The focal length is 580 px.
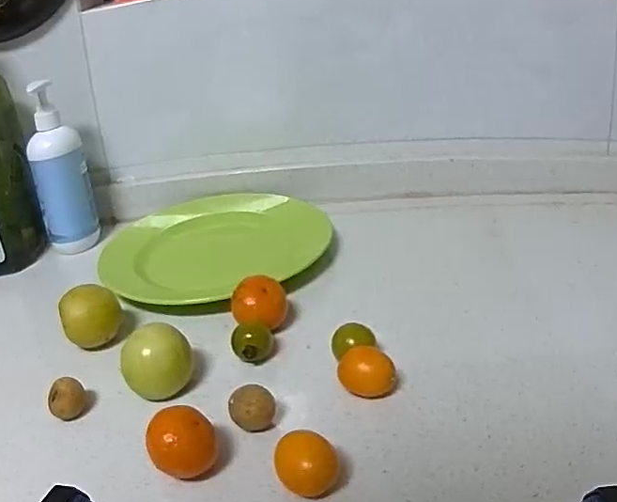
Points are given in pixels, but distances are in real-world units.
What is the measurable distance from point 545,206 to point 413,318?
0.879 feet

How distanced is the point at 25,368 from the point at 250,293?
0.191m

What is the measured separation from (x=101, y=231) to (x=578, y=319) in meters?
0.503

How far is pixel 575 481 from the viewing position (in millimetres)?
272

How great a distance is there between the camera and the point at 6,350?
43.6 centimetres

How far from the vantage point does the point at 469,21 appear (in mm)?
564

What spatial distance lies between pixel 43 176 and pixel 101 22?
0.178 metres

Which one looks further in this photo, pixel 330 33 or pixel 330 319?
pixel 330 33

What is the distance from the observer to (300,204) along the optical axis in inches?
23.18

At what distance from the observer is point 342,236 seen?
1.847ft

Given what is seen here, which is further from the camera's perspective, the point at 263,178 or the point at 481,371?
the point at 263,178

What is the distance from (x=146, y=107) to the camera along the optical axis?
0.614 metres

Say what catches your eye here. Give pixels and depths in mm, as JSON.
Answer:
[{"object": "speckled white stone worktop", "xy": [516, 384], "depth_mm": 350}, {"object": "flat lime-green plastic plate", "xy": [225, 249], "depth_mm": 550}]

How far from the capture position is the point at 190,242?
22.44 inches

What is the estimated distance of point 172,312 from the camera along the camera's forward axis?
18.24 inches

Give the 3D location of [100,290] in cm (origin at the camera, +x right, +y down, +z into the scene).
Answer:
(-15.9, 2.8, 42.0)

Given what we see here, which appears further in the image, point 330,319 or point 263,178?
point 263,178

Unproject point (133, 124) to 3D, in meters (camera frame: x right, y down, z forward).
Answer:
(-0.196, -0.144, 0.622)
